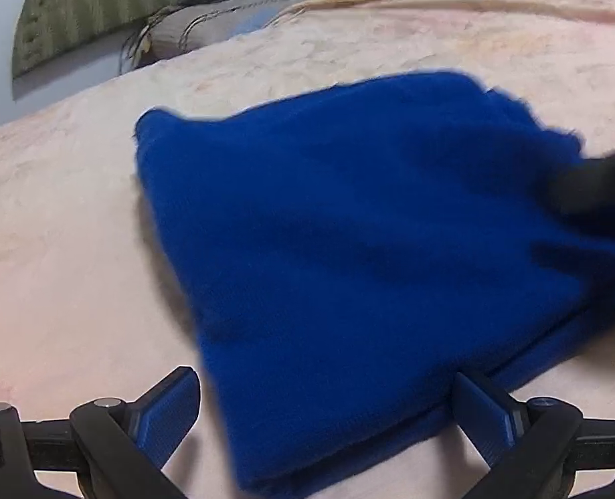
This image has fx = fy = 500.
<question>Measure the straight-line distance from the dark blue knitted garment at (x=367, y=225) to the spot at (x=373, y=475). Measure in cm. Leave out the unit.</question>
<answer>9.3</answer>
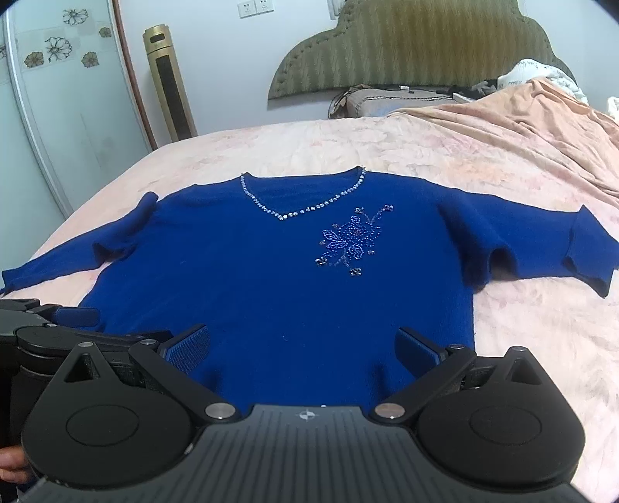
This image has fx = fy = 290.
<question>Measure the straight-line distance from the green headboard at (x=418, y=50) to the beaded flower at (x=352, y=242). Measure in cm. Leave out the unit.</question>
<answer>140.6</answer>
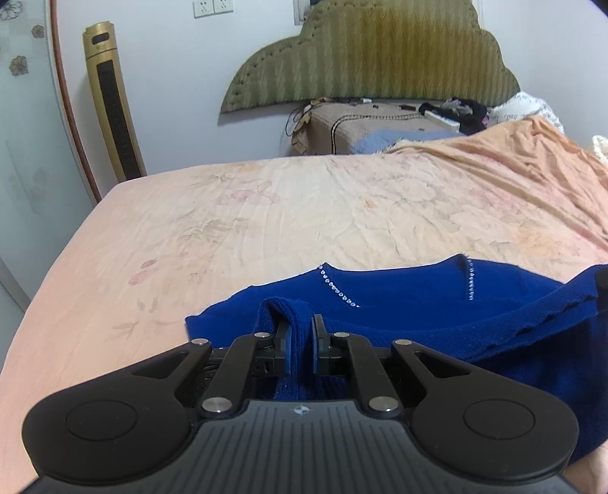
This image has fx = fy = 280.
<question>Measure the straight-line distance from the spot at (x=314, y=136) to the spot at (x=489, y=307). Measure in cm. Leave out the unit.</question>
<answer>104.0</answer>
